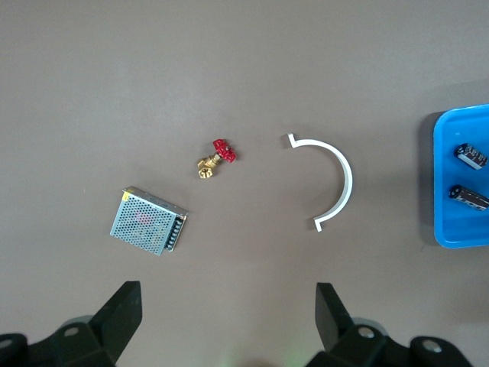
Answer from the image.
gripper-frame offset to the red valve @ column 225, row 151	1.2 inches left, 3.7 inches up, 14.9 inches forward.
lateral correction for the white arc strip @ column 337, row 208	Right.
the white arc strip @ column 337, row 208 forward distance from tips along the gripper's pointing direction	15.9 inches.
